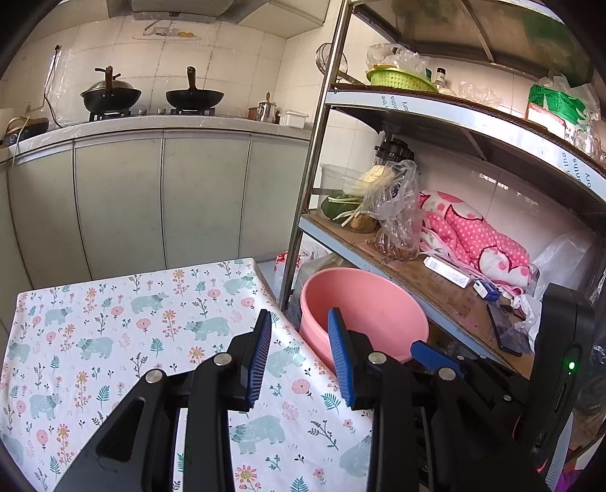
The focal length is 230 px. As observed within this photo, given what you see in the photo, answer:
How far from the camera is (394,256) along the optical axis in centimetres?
53.3

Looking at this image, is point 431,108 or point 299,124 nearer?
point 431,108

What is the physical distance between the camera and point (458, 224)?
59.2 cm

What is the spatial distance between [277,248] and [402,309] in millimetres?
1035

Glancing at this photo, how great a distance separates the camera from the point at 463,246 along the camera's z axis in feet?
1.951

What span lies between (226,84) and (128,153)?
35.97 inches

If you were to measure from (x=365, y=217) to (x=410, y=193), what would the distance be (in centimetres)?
15.2

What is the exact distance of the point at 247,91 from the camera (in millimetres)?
1271

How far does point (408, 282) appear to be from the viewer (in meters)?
0.465

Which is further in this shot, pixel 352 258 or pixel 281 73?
pixel 281 73

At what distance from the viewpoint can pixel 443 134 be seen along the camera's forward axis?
2.076 ft

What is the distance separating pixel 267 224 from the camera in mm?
1255

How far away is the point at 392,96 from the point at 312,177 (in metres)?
0.343

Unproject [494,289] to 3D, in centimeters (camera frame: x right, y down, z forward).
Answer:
(49.6, 8.3, 44.4)

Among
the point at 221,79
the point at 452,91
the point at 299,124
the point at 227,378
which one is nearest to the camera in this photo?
the point at 227,378

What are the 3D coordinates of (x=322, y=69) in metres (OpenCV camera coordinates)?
(0.064, -0.571, 0.540)

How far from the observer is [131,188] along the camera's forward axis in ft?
2.385

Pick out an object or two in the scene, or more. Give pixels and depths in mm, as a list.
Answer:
- bucket (371, 302): 473 mm
- cloth (113, 333): 241 mm
